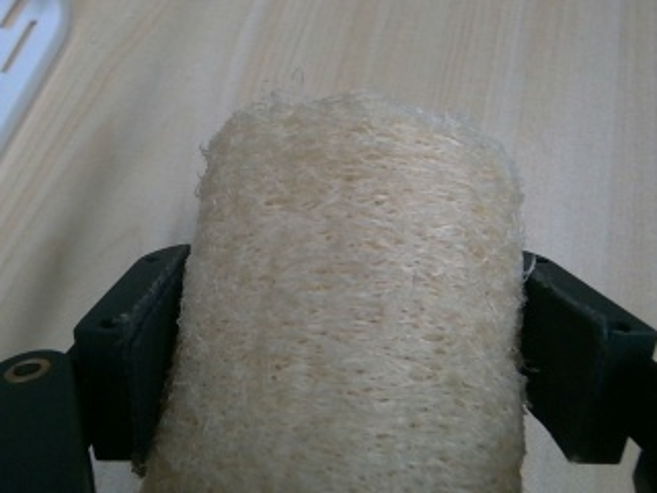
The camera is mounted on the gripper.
<question>From the camera, how far is the loofah sponge seen at x=352, y=309? Report lengths in mm. Number only.</question>
<answer>63</answer>
